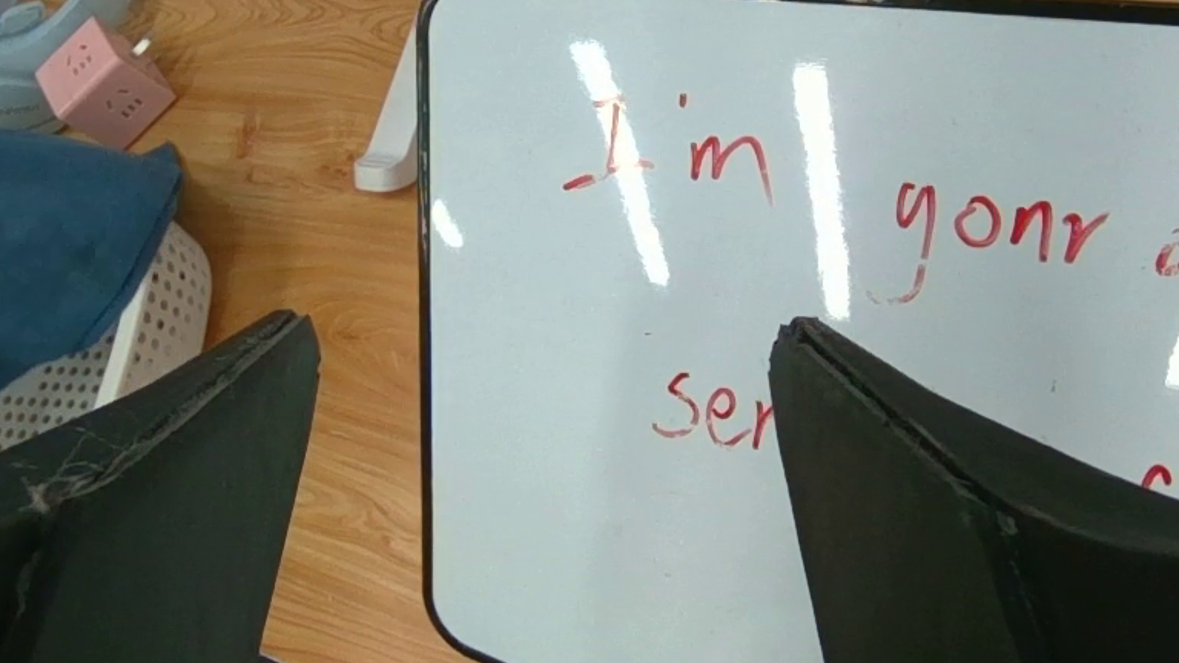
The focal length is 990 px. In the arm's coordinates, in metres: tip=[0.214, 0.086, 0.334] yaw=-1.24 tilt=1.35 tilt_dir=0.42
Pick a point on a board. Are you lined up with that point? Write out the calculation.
Board: at (954, 266)
Going straight down, the gripper lands at: (834, 563)
Error right in the picture ≈ 0.065 m
Error up in the picture ≈ 0.066 m
Picture right, in the arm's axes = (cos(yaw), sin(yaw)) = (cos(-1.24), sin(-1.24)) = (0.325, -0.946)
Picture up, in the arm's axes = (-sin(yaw), cos(yaw)) = (0.946, 0.325)
Move = error right · picture right + error up · picture up = 0.065 · (0.325, -0.946) + 0.066 · (0.946, 0.325) = (0.084, -0.040) m
Target = tip + move = (0.214, 0.086) + (0.084, -0.040) = (0.298, 0.046) m
Distance to move = √(0.084² + (-0.040)²) = 0.093 m
Lined up (within 0.02 m)? 0.093 ≥ 0.02, so no
